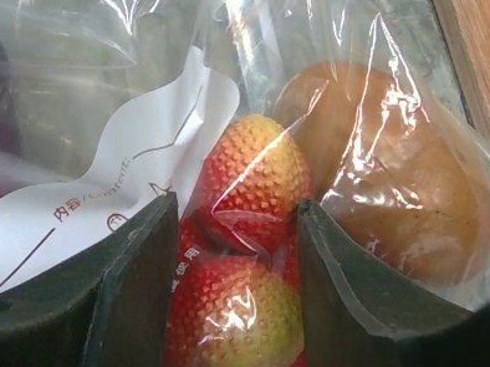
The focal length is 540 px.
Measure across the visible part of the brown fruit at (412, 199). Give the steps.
Actual span ≈ 9.6 cm
Edge pixels: (309, 66), (471, 275)
Apparent span = √((471 - 309)² + (275 - 66)²) = 264 px
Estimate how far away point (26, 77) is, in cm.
20.8
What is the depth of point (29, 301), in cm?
7.8
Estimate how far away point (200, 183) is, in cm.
14.8
